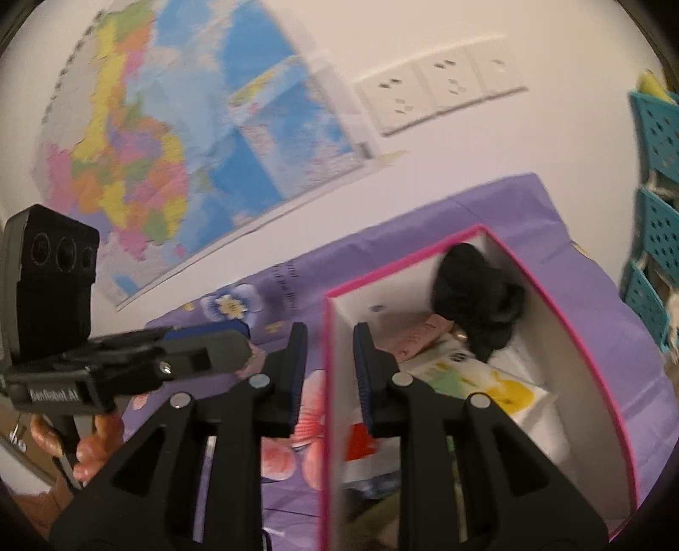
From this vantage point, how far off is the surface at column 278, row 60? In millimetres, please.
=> 273 millimetres
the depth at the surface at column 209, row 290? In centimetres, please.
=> 54.3 centimetres
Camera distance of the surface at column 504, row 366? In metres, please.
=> 0.187 metres
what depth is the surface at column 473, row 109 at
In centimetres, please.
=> 27.7 centimetres
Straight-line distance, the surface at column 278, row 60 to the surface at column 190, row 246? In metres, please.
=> 0.382 metres
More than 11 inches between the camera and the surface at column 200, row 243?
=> Yes
